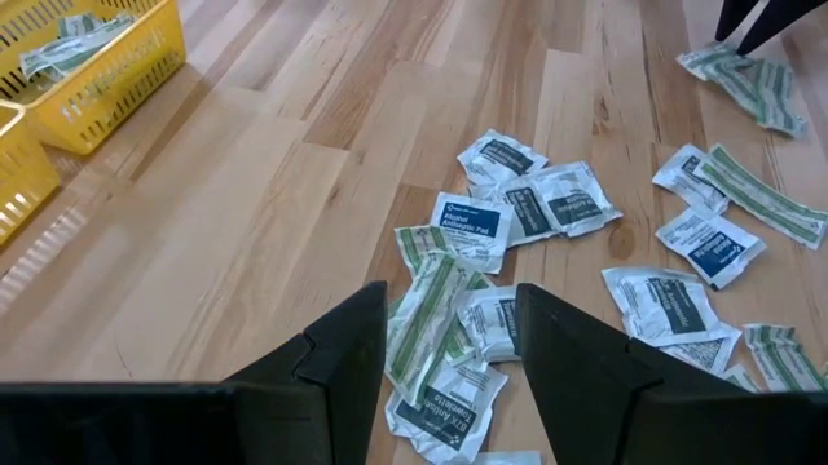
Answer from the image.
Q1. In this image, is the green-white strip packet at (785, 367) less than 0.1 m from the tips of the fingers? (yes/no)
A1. no

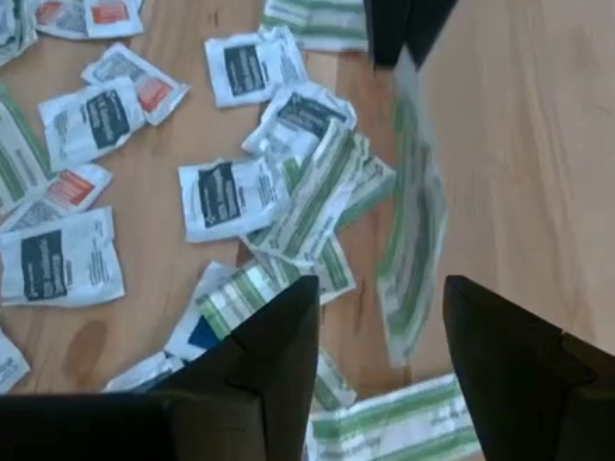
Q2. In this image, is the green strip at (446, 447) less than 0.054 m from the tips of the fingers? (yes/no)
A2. no

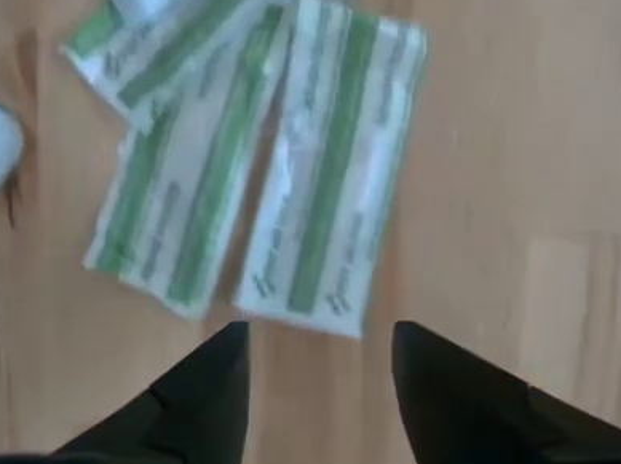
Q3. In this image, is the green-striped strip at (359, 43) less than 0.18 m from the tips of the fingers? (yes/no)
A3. yes

